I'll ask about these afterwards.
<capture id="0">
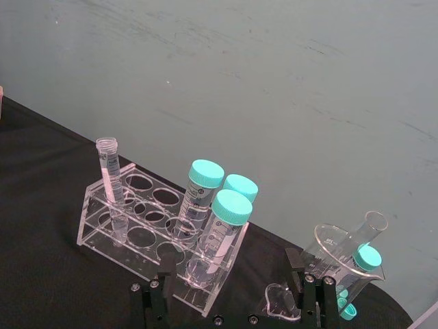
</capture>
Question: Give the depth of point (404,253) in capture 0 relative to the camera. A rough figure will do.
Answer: 73 cm

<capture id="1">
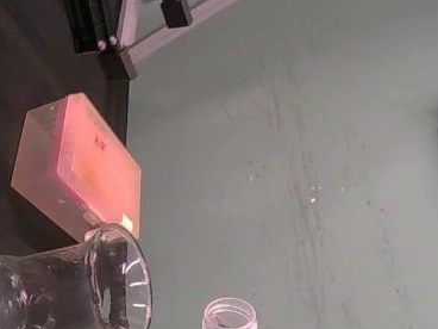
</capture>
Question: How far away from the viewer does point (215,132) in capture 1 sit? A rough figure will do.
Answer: 100 cm

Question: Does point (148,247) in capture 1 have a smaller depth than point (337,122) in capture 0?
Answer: No

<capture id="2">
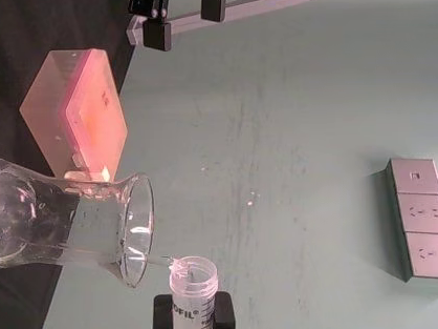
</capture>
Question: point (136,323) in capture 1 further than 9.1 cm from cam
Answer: Yes

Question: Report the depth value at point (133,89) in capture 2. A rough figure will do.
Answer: 106 cm

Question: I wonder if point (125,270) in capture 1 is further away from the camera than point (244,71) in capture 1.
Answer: No

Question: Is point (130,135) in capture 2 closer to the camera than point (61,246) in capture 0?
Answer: No

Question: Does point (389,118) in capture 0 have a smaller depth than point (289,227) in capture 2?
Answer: Yes

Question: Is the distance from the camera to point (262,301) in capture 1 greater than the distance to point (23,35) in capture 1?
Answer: Yes

